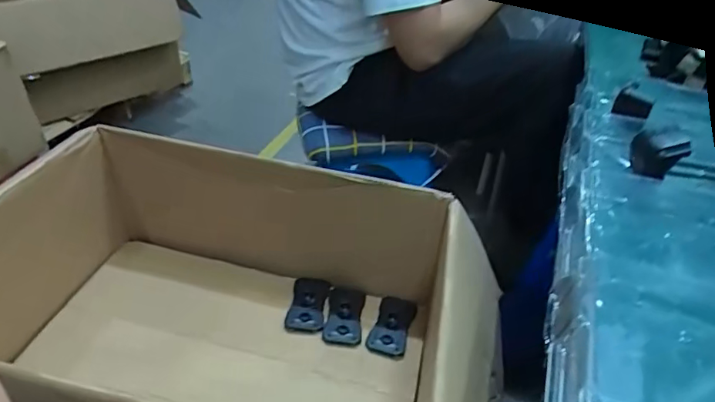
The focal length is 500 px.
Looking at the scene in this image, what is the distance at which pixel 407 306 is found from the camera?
830 mm

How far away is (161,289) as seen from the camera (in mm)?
821

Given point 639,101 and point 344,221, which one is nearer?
point 639,101

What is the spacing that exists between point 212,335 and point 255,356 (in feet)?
0.253

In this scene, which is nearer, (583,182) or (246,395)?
(583,182)

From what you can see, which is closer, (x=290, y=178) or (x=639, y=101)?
(x=639, y=101)

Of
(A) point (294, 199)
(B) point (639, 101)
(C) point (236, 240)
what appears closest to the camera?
(B) point (639, 101)

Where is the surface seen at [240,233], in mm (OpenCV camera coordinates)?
(-204, 57, 860)

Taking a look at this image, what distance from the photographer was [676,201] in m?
0.368

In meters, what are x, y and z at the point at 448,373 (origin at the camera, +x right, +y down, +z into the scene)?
(0.088, 0.167, 0.483)

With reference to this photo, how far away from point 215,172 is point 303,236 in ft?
0.587

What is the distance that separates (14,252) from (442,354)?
783 millimetres

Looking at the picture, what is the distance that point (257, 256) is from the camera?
2.903ft

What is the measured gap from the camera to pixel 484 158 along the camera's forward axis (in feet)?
5.208

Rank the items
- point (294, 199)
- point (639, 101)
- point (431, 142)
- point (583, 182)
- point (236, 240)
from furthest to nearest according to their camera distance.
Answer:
1. point (431, 142)
2. point (236, 240)
3. point (294, 199)
4. point (639, 101)
5. point (583, 182)

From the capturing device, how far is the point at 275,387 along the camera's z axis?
2.341 feet

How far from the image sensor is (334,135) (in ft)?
3.513

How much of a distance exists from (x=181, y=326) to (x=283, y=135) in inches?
45.62

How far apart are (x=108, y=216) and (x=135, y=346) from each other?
0.262m

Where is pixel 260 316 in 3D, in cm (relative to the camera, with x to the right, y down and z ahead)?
(-15.5, 18.5, 79.1)

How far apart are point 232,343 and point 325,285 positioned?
0.603 feet

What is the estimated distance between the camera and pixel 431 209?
72.1 cm

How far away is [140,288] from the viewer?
2.670 ft
